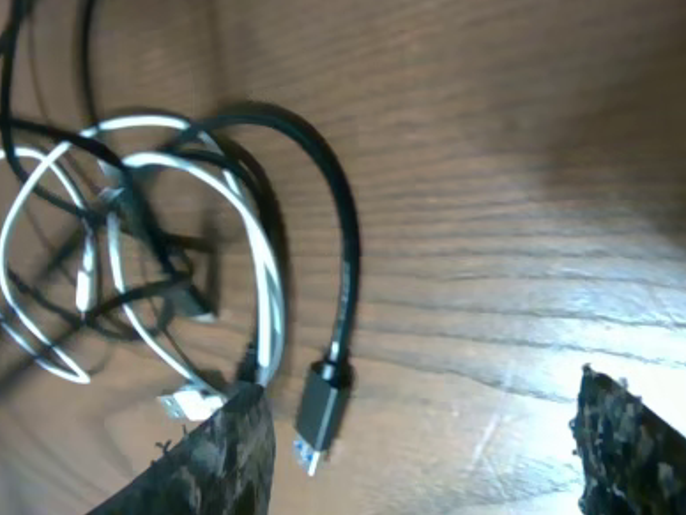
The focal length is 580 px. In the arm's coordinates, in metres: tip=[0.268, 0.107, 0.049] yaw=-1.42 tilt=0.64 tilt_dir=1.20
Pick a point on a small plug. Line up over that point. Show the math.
Small plug: at (331, 377)
Going straight down, the gripper lands at: (544, 343)
Error right in the picture ~ -0.071 m
Error up in the picture ~ -0.025 m
Picture right, in the arm's axes = (cos(yaw), sin(yaw)) = (cos(-1.42), sin(-1.42)) = (0.150, -0.989)
Picture up, in the arm's axes = (-sin(yaw), cos(yaw)) = (0.989, 0.150)
Move = error right * picture right + error up * picture up = -0.071 * (0.150, -0.989) + (-0.025) * (0.989, 0.150) = (-0.035, 0.066) m
New position = tip + move = (0.268, 0.107) + (-0.035, 0.066) = (0.233, 0.173) m
Length of the move = sqrt((-0.035)**2 + 0.066**2) = 0.075 m
Lined up before moving (within 0.02 m)? 0.075 >= 0.02, so no
